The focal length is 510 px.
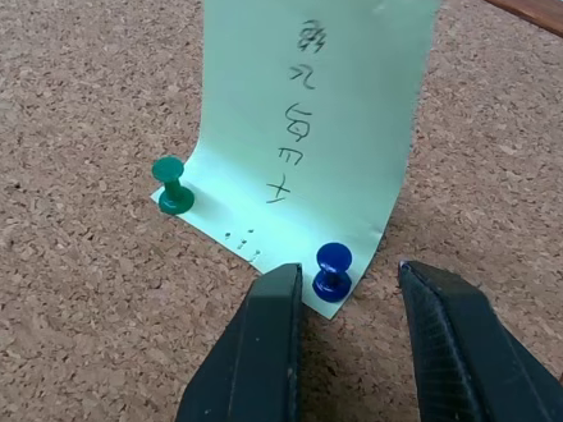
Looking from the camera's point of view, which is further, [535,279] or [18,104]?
[18,104]

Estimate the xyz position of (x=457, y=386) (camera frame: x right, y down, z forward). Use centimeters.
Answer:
(2.4, 2.4, 6.5)

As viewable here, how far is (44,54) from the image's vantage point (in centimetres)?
14.4

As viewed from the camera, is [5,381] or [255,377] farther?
[5,381]

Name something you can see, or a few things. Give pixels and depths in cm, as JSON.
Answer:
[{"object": "green-headed pushpin", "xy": [168, 182], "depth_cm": 10.6}, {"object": "small blue-headed pushpin", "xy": [333, 267], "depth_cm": 9.6}, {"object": "pale green paper note", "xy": [307, 92], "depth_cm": 9.4}]

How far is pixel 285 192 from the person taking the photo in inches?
4.41

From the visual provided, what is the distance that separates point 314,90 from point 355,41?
0.043 feet

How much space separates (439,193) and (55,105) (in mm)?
100

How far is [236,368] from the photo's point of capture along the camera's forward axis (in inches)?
2.67

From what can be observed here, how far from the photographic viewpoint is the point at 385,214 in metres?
0.102

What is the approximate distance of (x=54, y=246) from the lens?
0.354 ft

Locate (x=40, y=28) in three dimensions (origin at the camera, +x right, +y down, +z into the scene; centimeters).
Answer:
(-7.0, -5.3, 15.1)

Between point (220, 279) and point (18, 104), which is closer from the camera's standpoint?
point (220, 279)

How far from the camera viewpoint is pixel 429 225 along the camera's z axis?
4.62 inches

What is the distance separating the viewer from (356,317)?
0.336 ft

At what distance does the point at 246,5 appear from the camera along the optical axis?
90mm

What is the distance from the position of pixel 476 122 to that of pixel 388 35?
2.85 inches

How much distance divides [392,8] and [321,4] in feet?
0.040
